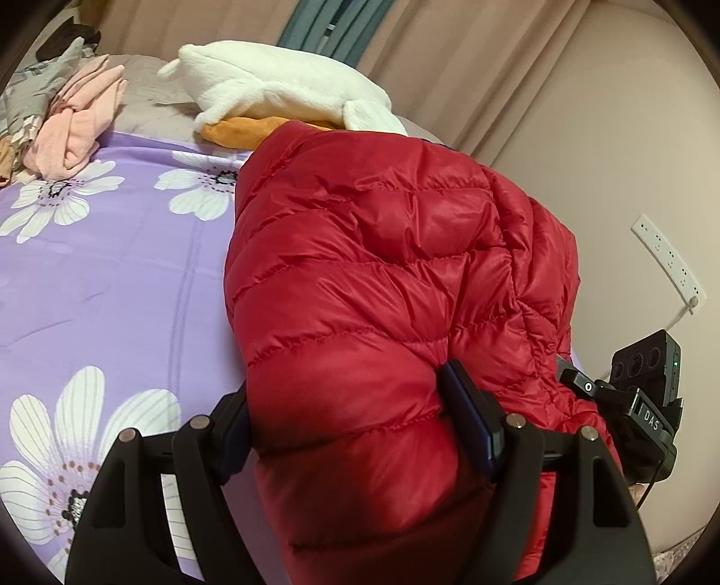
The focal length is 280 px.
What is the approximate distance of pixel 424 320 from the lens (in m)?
0.104

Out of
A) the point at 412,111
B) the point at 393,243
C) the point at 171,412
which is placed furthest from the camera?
the point at 412,111

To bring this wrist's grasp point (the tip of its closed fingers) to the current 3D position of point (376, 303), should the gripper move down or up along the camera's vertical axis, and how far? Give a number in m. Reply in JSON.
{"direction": "up", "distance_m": 0.032}

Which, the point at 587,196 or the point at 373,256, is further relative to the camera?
the point at 587,196

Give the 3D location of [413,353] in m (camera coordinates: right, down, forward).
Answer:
(0.020, 0.022, 0.102)

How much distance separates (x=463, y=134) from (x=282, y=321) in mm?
1544

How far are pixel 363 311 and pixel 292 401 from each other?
0.129ft

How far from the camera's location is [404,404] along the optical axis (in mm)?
86

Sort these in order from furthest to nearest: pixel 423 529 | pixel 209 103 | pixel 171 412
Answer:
pixel 209 103 → pixel 171 412 → pixel 423 529

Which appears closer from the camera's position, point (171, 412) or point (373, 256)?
point (373, 256)

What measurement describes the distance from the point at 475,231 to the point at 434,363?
6.0 cm

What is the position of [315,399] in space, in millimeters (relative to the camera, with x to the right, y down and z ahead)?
(-14, 32, 82)

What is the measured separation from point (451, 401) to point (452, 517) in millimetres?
44

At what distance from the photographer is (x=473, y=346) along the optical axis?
0.110 meters

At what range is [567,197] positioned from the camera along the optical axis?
3.069 ft

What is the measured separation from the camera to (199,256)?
0.939 ft

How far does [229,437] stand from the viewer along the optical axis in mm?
70

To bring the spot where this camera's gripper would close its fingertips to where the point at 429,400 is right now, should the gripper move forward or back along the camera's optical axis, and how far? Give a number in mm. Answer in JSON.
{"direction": "back", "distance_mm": 38}

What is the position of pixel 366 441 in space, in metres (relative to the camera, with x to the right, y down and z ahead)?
(0.002, 0.045, 0.078)

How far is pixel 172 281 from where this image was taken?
0.249 m

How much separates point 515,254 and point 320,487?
12.5 centimetres

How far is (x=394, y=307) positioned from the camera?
10.1 cm

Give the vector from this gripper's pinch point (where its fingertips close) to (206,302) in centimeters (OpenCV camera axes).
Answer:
(-15.7, -2.8, 12.4)

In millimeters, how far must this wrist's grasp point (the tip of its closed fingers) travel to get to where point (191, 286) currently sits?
224

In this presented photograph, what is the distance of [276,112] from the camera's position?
398mm

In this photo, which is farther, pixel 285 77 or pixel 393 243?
pixel 285 77

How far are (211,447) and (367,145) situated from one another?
0.134 meters
